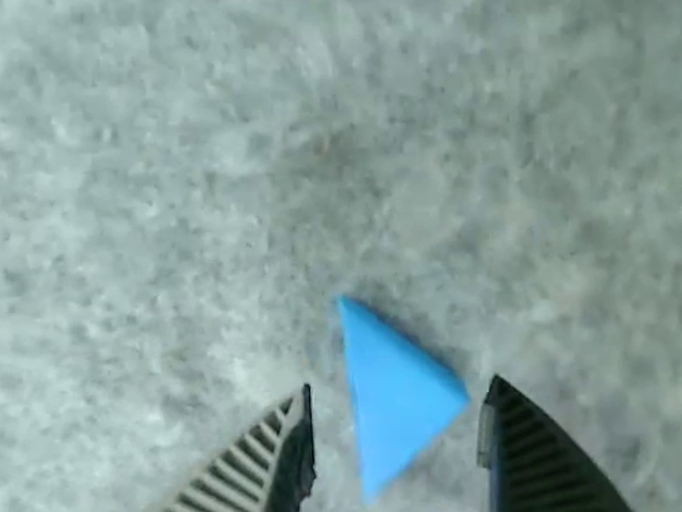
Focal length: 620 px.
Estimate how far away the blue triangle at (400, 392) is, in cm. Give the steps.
Physical span ≈ 2.3 cm
Edge pixels: (351, 399), (463, 384)
Span in pixels = √((463 - 351)² + (399 - 384)²) = 113 px
Distance from the camera = focal length · physical span / span in pixels = 620 · 2.3 / 113 = 12.6 cm
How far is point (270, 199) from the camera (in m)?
0.114
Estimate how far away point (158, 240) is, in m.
0.115
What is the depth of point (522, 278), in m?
0.124
